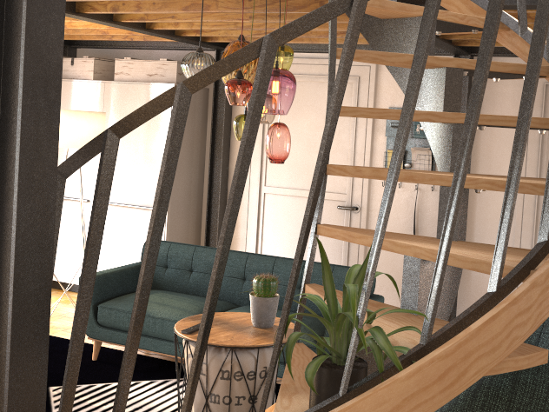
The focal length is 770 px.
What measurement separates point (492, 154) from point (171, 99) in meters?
4.56

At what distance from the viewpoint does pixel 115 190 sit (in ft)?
23.2

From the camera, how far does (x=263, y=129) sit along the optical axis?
22.9 ft

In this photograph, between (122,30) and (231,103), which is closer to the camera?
(231,103)

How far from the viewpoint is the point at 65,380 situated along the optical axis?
2.23 m

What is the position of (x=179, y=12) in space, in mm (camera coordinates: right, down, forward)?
(-607, -1234, 4884)

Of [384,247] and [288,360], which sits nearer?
[288,360]

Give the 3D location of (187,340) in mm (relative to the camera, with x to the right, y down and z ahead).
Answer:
(-437, 673, 3967)

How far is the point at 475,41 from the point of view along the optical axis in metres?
5.57

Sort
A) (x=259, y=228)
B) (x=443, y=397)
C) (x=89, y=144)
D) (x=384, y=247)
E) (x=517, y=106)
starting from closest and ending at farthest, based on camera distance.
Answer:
(x=443, y=397) < (x=89, y=144) < (x=384, y=247) < (x=517, y=106) < (x=259, y=228)

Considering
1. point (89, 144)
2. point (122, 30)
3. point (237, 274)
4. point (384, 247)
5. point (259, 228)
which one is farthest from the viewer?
point (259, 228)

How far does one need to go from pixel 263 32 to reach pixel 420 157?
165 centimetres

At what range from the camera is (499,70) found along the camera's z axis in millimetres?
3095

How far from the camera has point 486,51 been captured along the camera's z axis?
2024 millimetres

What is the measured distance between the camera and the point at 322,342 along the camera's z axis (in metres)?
2.09

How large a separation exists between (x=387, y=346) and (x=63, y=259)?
5.85 meters

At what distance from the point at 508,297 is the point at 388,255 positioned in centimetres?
449

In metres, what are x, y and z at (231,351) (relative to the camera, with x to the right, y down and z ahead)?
(-0.21, 0.71, 3.87)

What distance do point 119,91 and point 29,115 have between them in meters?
5.23

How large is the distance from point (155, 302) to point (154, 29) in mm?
2160

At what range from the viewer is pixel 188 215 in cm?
714

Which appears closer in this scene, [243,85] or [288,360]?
[288,360]

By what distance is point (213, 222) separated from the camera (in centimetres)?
721
